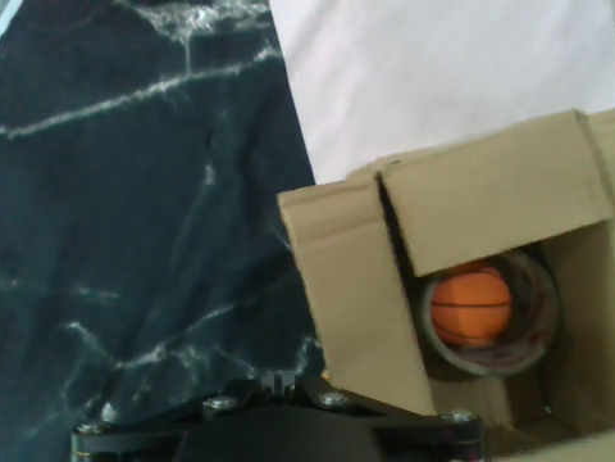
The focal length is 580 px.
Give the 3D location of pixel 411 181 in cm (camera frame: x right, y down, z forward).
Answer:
(5.2, -2.5, 29.1)

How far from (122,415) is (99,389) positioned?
2.6 cm

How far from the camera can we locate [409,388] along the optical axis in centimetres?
28.9

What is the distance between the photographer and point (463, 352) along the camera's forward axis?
0.393 m

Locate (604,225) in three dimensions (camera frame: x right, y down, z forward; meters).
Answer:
(0.153, -0.003, 0.306)

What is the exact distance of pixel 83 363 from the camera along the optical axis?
0.429 meters

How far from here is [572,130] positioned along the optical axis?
0.983 feet

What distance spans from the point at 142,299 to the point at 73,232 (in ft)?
0.233

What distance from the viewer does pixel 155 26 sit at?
1.384ft

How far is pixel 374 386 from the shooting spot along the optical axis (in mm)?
280

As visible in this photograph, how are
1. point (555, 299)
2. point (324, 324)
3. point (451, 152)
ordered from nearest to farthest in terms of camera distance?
point (324, 324) < point (451, 152) < point (555, 299)

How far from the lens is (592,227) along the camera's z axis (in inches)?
12.48

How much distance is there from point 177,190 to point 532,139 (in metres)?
0.247

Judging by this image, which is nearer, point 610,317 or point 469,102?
point 610,317

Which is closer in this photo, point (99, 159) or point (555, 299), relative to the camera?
point (555, 299)

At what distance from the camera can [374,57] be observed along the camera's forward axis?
1.412 ft

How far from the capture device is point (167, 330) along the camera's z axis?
0.431 meters

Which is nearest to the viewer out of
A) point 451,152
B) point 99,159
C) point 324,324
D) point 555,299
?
point 324,324

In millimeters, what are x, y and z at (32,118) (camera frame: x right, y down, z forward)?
(-202, -82, 420)

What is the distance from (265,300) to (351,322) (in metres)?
0.166

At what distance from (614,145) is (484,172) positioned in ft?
0.212

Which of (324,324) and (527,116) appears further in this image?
(527,116)

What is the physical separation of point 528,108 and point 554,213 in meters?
0.165
